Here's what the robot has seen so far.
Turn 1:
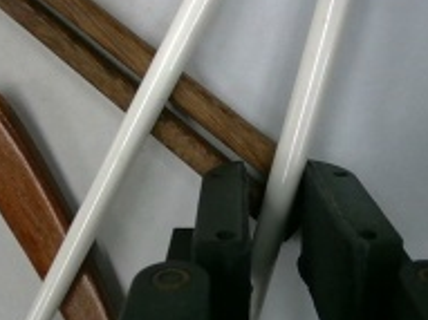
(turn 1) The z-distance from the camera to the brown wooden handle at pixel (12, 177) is 12 centimeters.
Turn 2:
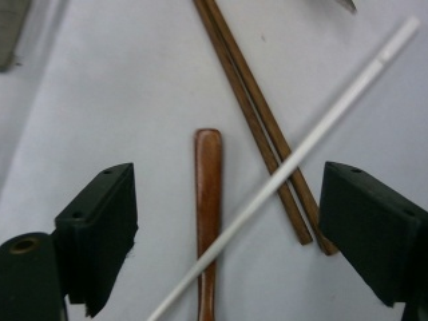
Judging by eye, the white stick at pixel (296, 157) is 16 centimeters from the camera.
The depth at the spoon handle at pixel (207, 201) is 16 centimeters.
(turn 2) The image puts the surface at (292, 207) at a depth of 16 centimeters.
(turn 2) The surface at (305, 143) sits 16 centimeters from the camera.
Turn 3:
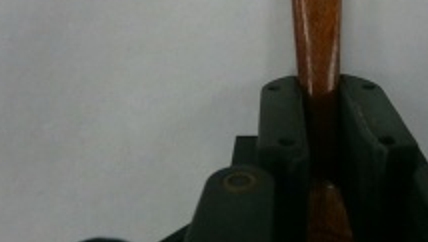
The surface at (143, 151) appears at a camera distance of 12 centimeters.
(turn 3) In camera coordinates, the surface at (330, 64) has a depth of 9 centimeters.
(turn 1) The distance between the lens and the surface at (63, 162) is 12 centimeters.
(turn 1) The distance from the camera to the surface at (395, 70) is 11 centimeters.
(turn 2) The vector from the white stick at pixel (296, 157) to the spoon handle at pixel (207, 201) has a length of 6 centimeters.
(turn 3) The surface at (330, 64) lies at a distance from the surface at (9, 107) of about 8 centimeters.
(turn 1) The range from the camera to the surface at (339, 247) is 8 centimeters.
